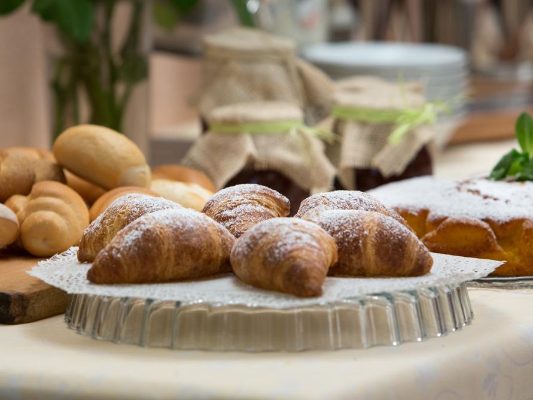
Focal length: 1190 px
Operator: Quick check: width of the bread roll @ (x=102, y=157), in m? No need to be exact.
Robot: About 0.05m, judging by the image.
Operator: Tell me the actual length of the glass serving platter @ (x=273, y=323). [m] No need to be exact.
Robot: Roughly 0.28m at its longest.
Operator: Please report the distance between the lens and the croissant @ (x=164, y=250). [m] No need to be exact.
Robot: Roughly 0.81m.
